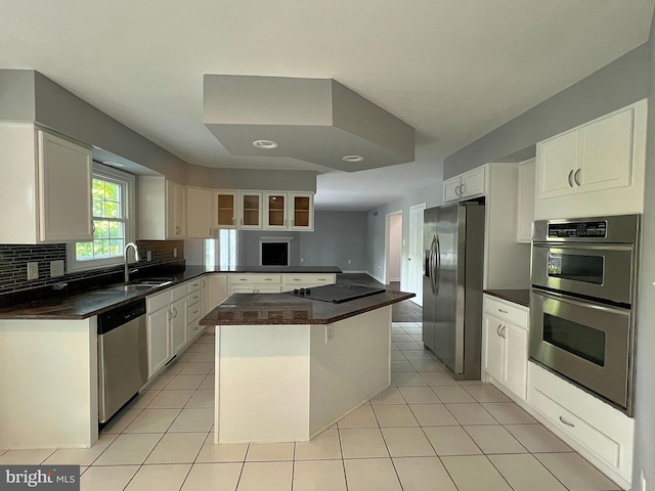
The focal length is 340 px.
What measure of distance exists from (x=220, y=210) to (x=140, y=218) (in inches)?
47.0

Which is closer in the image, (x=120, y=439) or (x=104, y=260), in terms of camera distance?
(x=120, y=439)

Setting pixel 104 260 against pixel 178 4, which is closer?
pixel 178 4

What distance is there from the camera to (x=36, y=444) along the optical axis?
2.09m

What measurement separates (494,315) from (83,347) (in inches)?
122

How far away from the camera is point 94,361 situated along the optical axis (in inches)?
84.0

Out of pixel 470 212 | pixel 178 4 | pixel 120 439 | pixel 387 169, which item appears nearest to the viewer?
pixel 178 4

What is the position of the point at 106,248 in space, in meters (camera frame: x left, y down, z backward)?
(2.17, 0.03, -3.32)

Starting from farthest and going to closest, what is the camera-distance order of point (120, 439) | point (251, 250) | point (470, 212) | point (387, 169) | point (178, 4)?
point (251, 250) > point (387, 169) > point (470, 212) > point (120, 439) > point (178, 4)

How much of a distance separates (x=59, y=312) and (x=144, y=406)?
1.05 metres

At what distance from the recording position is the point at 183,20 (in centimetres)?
151

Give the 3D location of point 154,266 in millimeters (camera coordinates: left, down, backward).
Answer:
(2097, 254, -4074)

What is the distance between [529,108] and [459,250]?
4.18ft

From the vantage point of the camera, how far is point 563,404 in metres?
2.16

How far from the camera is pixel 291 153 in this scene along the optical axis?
8.82 feet

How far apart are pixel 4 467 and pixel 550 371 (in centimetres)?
338

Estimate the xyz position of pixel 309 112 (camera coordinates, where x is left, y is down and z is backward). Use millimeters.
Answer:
(109, -814, -2055)

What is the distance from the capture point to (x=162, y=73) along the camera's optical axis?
78.5 inches

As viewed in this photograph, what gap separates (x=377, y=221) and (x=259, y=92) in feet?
29.1

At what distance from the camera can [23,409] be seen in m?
2.07

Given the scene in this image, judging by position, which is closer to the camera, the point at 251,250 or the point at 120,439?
the point at 120,439

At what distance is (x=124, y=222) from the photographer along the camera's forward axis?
355cm

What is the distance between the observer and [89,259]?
3021mm
